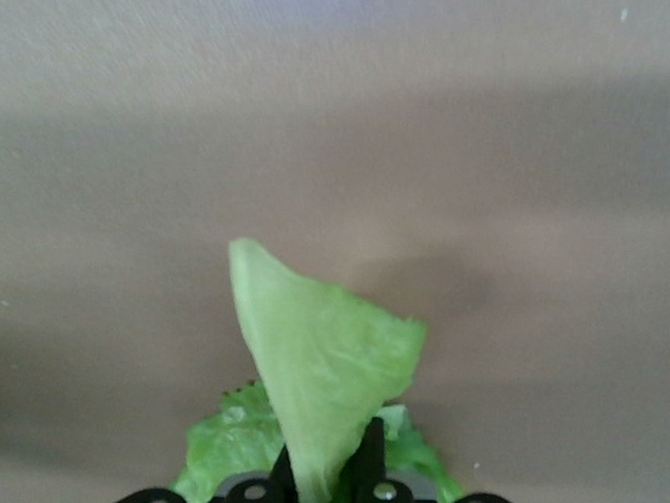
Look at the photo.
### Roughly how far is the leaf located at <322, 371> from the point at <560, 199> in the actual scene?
0.073 meters

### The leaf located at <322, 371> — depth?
0.135 meters

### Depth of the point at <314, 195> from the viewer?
0.144 meters

